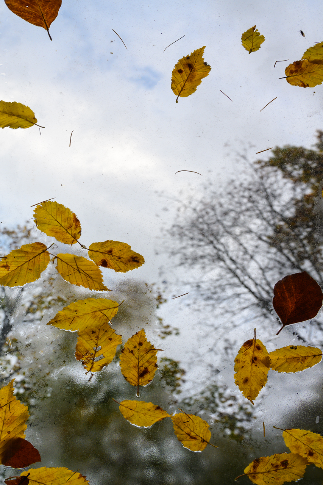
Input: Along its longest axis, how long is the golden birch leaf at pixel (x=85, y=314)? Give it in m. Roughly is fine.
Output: 0.06 m
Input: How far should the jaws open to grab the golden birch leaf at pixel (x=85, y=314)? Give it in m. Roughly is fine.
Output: 0.02 m
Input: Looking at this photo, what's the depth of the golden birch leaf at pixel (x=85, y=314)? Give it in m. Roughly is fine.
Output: 0.28 m
